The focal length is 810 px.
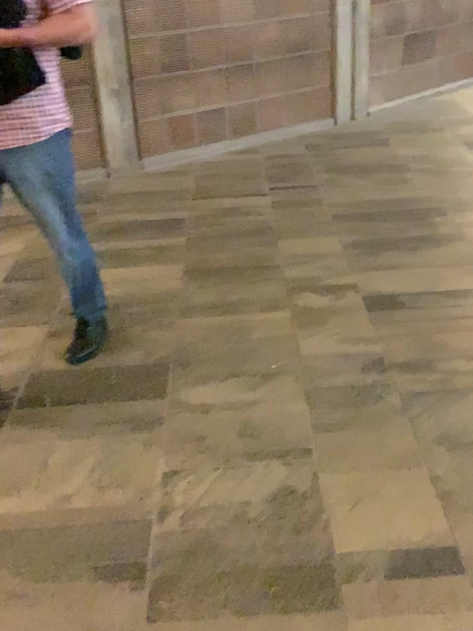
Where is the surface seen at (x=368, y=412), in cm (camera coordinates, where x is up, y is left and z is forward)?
(-31, -42, 257)

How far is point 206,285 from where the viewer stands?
352cm

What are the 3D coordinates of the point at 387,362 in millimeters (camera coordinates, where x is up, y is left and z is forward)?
(-165, -529, 2844)

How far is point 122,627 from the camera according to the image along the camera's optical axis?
6.10 ft

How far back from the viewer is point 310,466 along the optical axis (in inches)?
92.3

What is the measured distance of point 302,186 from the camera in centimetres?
473

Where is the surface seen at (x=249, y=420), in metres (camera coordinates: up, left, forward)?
(-0.33, -0.04, 2.57)

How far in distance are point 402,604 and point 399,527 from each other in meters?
0.26

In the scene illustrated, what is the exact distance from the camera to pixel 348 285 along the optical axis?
3.44 meters

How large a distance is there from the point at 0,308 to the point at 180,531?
157cm

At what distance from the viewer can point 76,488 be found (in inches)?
91.3

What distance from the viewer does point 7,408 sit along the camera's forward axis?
2.73 metres

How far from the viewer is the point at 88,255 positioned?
2.87 meters

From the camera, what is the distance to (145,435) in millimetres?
2537
